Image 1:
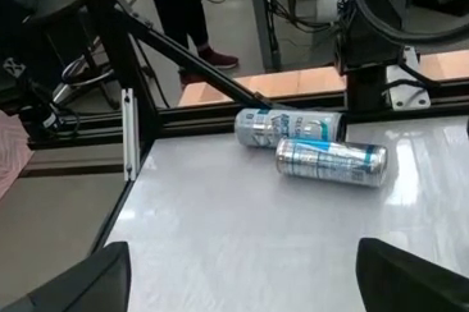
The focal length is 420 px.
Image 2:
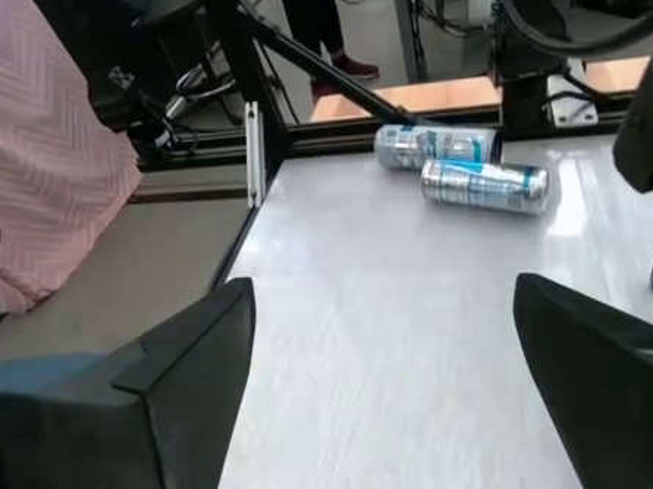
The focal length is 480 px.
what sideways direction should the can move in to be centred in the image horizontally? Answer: left
